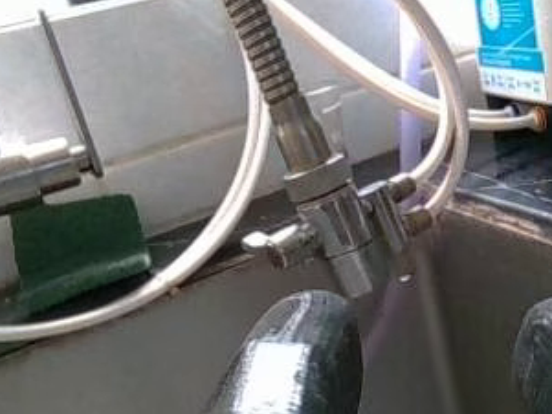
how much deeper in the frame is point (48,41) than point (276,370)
Roughly 311 millimetres.
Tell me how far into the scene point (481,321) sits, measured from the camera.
Its depth is about 388 millimetres.
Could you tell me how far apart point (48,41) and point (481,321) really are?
Somewhere around 262 millimetres.
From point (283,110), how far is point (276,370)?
It comes to 202 millimetres.
